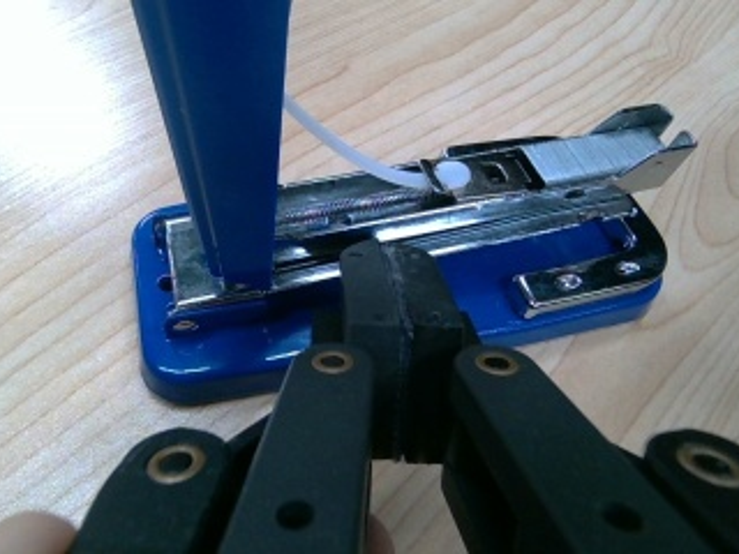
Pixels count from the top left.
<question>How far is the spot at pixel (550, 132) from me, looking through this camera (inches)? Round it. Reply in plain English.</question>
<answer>Approximately 7 in.</answer>
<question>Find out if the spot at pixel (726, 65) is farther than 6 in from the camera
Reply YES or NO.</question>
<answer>YES.</answer>
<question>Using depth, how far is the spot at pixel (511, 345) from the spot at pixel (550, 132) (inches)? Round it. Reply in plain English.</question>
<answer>approx 4 in</answer>
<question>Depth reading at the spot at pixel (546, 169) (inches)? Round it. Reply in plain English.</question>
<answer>Maybe 5 in.</answer>
